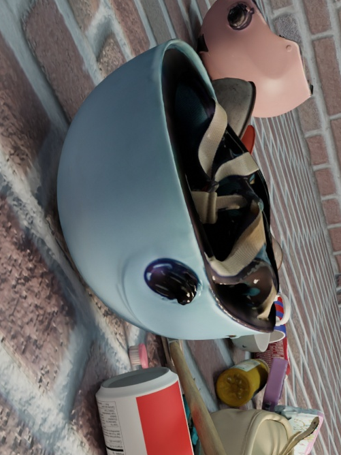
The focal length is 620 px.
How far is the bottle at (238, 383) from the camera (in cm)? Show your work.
Endpoints: (215, 383), (266, 383)
True size ≈ 7.6 cm
Size in the image = 266 - 215 = 51 px
Distance from the camera = focal length * true size / size in the image = 620 * 7.6 / 51 = 92.4 cm
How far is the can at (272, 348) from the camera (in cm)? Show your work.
Endpoints: (286, 325), (286, 375)
True size ≈ 9.1 cm
Size in the image = 375 - 325 = 50 px
Distance from the camera = focal length * true size / size in the image = 620 * 9.1 / 50 = 112.8 cm
